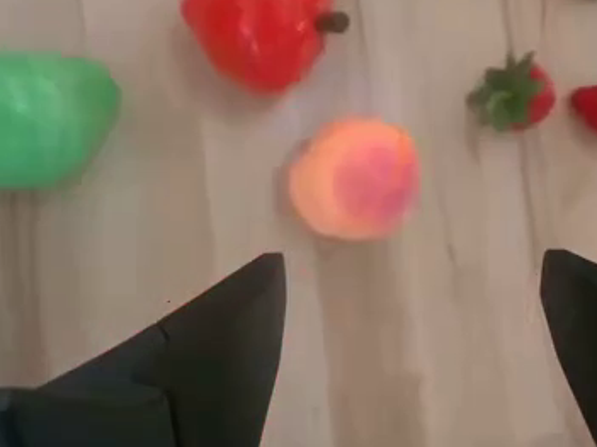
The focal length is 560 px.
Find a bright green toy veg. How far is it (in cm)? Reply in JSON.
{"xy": [22, 106], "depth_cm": 18.7}
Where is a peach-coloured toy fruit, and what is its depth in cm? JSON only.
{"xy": [354, 170], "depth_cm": 21.8}
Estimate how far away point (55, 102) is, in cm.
19.2
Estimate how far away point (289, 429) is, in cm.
24.3
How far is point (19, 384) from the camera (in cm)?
21.6
